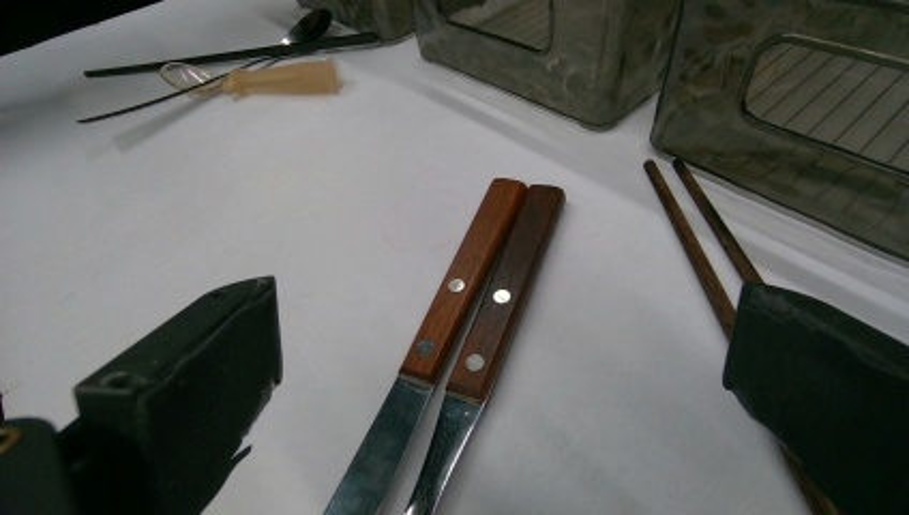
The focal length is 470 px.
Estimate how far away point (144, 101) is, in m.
0.329
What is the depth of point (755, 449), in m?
0.128
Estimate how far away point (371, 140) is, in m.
0.254
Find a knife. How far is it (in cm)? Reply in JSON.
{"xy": [367, 477], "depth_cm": 13.1}
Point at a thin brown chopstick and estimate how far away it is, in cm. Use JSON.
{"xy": [723, 305], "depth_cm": 15.6}
